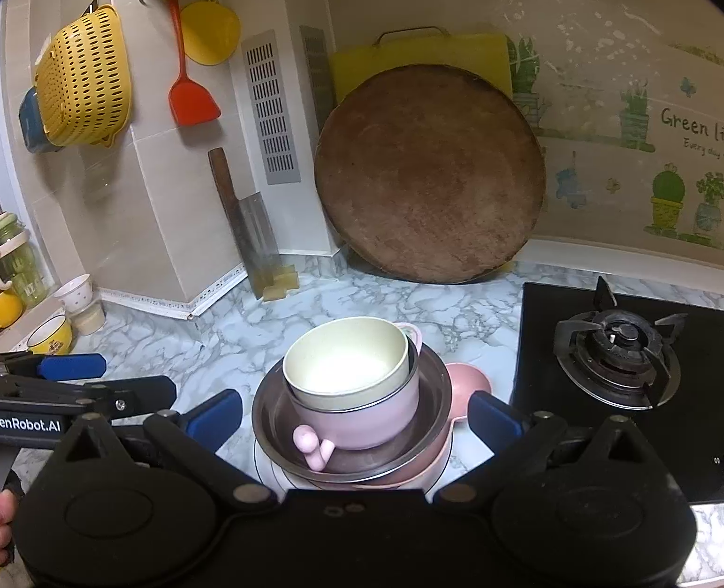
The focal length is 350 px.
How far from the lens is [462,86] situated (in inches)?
16.45

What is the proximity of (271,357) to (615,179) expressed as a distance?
0.677m

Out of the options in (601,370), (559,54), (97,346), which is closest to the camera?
(601,370)

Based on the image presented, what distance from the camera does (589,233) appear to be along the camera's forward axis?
566 mm

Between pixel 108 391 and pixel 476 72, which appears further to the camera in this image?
pixel 476 72

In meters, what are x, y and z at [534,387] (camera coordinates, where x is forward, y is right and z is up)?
(0.377, 0.211, -0.111)

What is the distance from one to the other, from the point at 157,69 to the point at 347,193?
394 millimetres

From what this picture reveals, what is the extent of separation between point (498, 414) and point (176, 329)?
614mm

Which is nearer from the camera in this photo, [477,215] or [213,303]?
[477,215]

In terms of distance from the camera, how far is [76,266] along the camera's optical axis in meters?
0.690

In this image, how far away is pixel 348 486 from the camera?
10.14 inches

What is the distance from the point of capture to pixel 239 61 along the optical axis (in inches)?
20.52

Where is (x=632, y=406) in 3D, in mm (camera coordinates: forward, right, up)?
(305, 321, -128)

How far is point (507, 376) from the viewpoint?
1.346 ft

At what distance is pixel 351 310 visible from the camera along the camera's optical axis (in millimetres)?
592

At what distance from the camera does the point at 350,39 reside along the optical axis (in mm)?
549

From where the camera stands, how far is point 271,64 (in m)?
0.507

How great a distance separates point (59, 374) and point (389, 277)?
57.3cm

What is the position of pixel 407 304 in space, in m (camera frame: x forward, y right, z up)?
(0.585, 0.076, -0.017)

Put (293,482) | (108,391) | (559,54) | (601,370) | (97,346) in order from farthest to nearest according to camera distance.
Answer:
(97,346) > (559,54) > (601,370) > (293,482) > (108,391)

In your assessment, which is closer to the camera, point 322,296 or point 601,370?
point 601,370

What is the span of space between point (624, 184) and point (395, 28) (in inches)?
19.93

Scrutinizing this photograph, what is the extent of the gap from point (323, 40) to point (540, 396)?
0.694m
